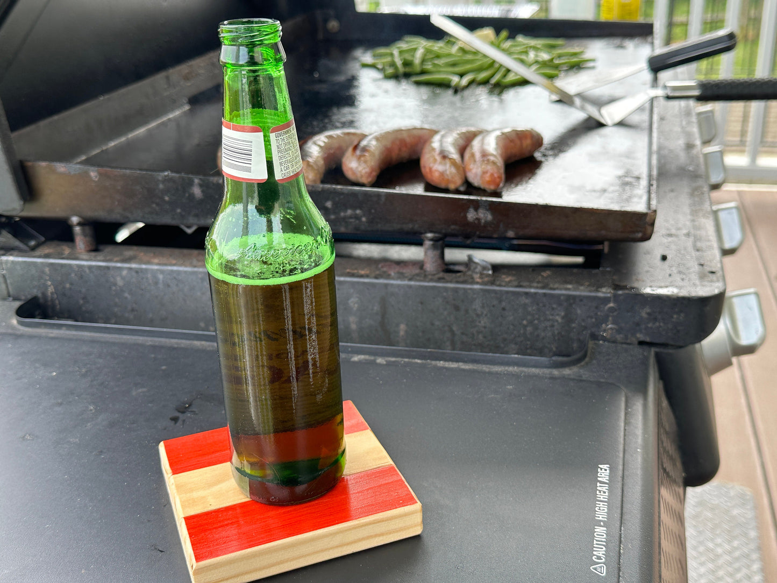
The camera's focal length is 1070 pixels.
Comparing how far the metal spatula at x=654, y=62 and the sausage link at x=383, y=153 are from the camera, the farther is the metal spatula.
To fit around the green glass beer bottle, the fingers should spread 6.3 cm.
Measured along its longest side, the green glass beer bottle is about 25.0 cm.
